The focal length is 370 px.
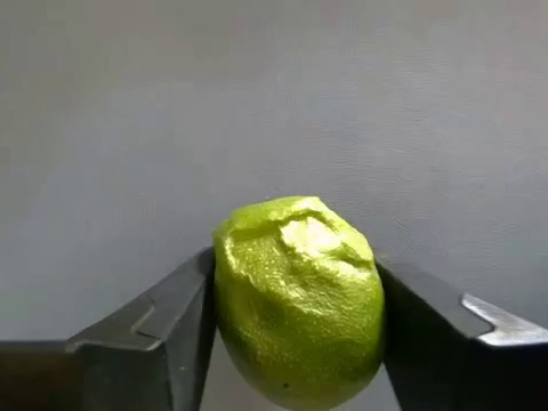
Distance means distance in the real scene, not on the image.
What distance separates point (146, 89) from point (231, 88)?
1.23 inches

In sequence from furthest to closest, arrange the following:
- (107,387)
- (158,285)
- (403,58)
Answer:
(403,58)
(158,285)
(107,387)

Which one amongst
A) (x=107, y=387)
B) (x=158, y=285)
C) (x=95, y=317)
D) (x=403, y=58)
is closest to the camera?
(x=107, y=387)

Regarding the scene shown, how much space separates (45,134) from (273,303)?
0.108 m

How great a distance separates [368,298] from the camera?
82 millimetres

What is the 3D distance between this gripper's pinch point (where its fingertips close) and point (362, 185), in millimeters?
40

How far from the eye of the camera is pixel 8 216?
12.5 centimetres

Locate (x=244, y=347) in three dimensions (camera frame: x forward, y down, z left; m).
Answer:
(0.081, 0.031, 0.006)

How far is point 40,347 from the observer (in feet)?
0.112

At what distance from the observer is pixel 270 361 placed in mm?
79

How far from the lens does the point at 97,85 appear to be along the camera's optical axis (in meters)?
0.135

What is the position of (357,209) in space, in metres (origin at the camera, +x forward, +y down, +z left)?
(0.129, 0.001, -0.029)

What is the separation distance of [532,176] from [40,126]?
0.584 ft

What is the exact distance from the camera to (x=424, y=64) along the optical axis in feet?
0.461

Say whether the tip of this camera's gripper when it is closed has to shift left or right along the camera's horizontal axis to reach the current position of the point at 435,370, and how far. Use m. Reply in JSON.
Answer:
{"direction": "right", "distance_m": 0.022}

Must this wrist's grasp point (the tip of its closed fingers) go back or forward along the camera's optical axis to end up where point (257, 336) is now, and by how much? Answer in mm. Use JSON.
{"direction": "back", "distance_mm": 29}

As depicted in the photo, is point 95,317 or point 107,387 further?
point 95,317

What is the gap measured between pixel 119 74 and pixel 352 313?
0.118 metres

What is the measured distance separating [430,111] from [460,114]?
1.1 cm

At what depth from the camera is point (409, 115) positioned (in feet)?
0.447

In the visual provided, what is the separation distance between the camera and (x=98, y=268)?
122mm

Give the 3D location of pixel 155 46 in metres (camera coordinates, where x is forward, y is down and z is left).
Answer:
(0.139, -0.060, 0.045)

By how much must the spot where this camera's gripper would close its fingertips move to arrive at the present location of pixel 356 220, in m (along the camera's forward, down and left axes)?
(0.019, -0.013, -0.020)

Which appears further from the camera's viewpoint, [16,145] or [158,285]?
[16,145]

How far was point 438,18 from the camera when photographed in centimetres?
14.5

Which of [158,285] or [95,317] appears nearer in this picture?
[158,285]

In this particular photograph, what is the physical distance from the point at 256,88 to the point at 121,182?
59 mm
